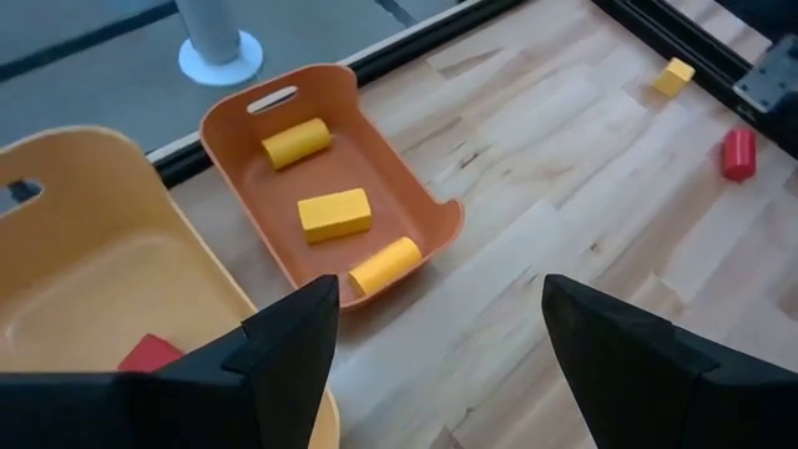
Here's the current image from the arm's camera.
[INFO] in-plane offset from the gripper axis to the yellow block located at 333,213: 7.1 cm left / 5.3 cm down
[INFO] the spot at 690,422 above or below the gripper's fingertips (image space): below
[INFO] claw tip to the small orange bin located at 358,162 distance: 31.5 cm
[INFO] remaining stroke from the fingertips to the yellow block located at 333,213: 23.9 cm
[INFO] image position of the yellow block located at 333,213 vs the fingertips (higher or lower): higher
